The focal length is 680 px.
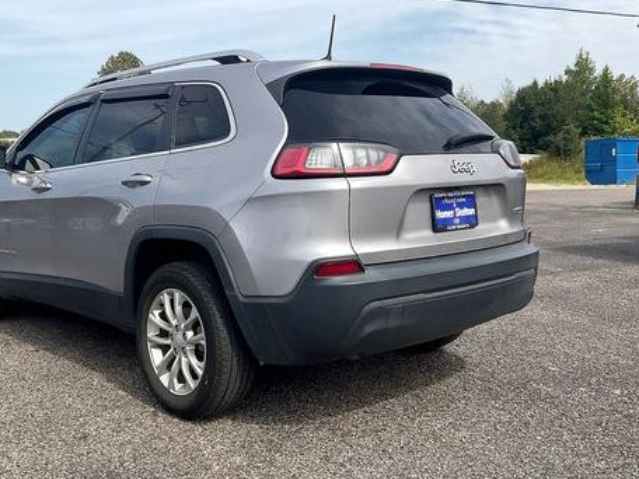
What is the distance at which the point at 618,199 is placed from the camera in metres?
20.6

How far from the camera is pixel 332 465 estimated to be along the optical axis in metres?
2.94

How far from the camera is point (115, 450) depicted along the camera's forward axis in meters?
3.06

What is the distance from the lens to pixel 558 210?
16.5m

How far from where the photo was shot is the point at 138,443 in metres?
3.14

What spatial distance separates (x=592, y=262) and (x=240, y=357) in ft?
21.0

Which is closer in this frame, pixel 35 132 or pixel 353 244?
pixel 353 244

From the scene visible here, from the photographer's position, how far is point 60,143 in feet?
14.7

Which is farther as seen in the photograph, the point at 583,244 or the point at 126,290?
the point at 583,244

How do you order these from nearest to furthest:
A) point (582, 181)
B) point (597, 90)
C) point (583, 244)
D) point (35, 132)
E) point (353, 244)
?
point (353, 244) → point (35, 132) → point (583, 244) → point (582, 181) → point (597, 90)

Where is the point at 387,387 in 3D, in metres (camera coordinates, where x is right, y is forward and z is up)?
(0.38, 3.88, -0.83)

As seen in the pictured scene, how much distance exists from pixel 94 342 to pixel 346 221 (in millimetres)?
2604

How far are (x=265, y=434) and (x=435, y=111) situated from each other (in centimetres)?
185

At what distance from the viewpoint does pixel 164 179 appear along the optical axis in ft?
11.4

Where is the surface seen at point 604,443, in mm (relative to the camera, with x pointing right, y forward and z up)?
(1290, 3209, -922)

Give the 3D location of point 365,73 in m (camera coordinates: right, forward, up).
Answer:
(0.23, 3.40, 0.83)

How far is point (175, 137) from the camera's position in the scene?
11.7 feet

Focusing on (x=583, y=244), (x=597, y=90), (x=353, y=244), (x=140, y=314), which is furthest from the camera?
(x=597, y=90)

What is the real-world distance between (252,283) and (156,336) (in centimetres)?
84

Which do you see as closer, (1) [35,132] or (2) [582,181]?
(1) [35,132]

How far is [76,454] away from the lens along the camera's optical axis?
3003 millimetres

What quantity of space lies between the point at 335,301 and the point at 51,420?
1.61m

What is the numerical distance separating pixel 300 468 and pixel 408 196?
1283 mm
